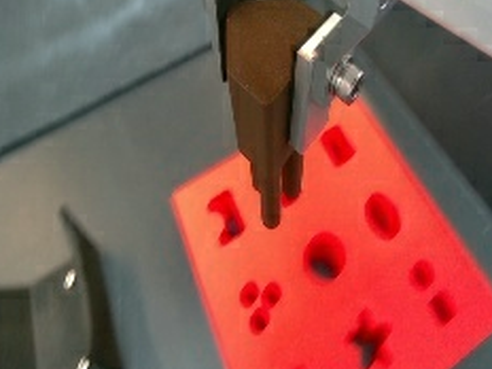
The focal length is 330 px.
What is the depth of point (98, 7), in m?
0.463
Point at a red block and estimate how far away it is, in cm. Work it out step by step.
Pixel: (338, 317)
Edges: (221, 349), (434, 202)
Span in the image = √((434 − 221)² + (349 − 202)²) = 259 px
Actual span ≈ 22.8 cm
Distance from the camera = focal length × actual span ÷ span in the image = 330 × 22.8 ÷ 259 = 29.1 cm
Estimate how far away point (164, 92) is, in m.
0.482
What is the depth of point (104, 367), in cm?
28.9
